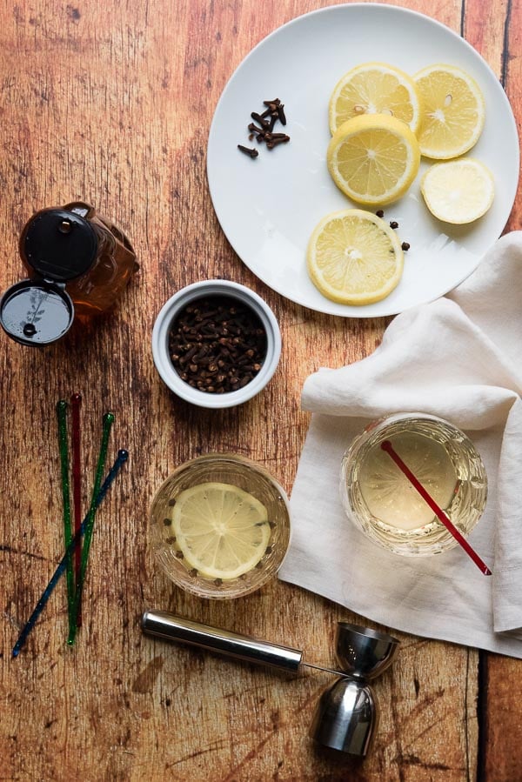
Query: In this picture, how far from the camera is the red stir stick located at column 77, row 481 in millimetres? A rough figure will do. Number only.
Result: 778
Query: Estimate how far from the lens the dark blue stir stick located at column 68, row 553 is. (in millimetres) A rough figure will do. Number only.
Result: 773
Query: What is the distance between the camera and the drinking glass located at column 396, row 492 in millimetres? A rough figure will do. Number only.
Result: 759
Query: distance from camera to the green stir stick located at column 65, row 507 in millimetres? A rough figure will do. Number only.
Result: 776
Query: If you measured straight from the stainless steel jigger located at column 335, row 703 to the glass tumbler with lemon slice located at column 220, row 526 with a ruler, what would you get in millimetres? A rough figure will do. Number only.
Result: 139
Query: Check whether the distance from the camera to point column 433, row 56 exceeds 400 millimeters.
Result: yep
Query: Camera-to-glass tumbler with lemon slice range in millimetres? A rough figure will do. Number only.
Result: 752
Query: Point column 22, row 369 is less than 1100 millimeters from camera, true?
Result: yep
